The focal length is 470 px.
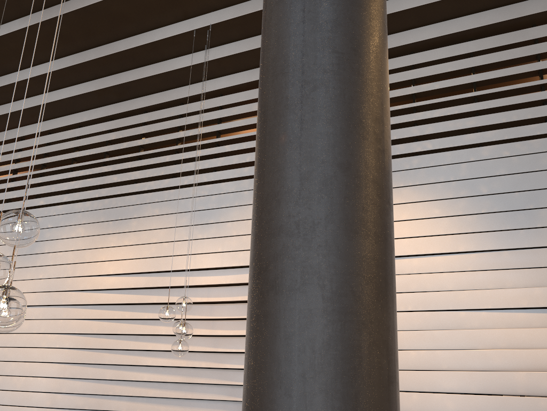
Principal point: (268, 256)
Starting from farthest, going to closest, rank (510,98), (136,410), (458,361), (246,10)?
(136,410) → (246,10) → (510,98) → (458,361)

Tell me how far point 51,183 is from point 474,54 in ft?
18.8

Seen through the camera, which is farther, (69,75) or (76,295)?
(69,75)

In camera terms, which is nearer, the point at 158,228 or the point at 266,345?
the point at 266,345

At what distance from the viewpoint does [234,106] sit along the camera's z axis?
6037 millimetres

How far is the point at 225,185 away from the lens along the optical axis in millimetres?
5557

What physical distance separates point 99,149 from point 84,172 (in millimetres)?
409

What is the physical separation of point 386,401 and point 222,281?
434cm

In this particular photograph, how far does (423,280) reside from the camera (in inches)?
174

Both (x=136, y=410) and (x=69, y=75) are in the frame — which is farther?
(x=69, y=75)

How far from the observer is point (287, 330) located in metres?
1.03

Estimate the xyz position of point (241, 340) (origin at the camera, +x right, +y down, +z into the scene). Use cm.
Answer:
(-31, 96, 540)

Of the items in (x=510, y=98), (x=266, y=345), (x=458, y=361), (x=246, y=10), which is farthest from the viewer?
(x=246, y=10)

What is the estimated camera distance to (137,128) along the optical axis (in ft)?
21.2

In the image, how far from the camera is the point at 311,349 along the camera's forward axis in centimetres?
100

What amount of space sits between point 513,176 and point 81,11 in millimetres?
5084

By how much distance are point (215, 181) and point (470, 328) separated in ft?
10.7

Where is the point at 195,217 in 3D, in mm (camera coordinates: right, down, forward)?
(-858, -463, 5596)

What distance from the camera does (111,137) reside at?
21.7 ft

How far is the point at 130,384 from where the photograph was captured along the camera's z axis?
18.8ft

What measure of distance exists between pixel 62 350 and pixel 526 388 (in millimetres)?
5110

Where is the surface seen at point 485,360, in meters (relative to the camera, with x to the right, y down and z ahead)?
(1.77, 0.85, 3.84)

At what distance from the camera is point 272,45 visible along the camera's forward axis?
1.29 m
